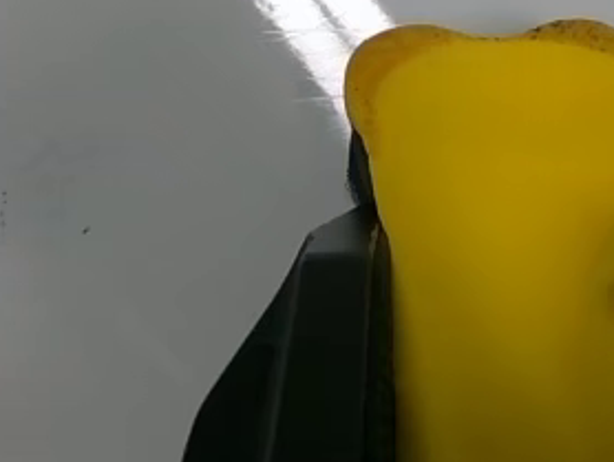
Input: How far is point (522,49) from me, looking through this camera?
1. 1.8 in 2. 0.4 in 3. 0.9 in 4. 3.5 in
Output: 4. 3.5 in
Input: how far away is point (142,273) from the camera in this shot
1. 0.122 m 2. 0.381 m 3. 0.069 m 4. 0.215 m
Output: 1. 0.122 m
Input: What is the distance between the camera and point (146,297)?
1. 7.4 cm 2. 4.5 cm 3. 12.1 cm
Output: 3. 12.1 cm
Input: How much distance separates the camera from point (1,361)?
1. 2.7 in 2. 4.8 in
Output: 2. 4.8 in
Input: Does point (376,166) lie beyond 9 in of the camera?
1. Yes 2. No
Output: 2. No
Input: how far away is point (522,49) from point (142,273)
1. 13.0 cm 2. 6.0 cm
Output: 2. 6.0 cm
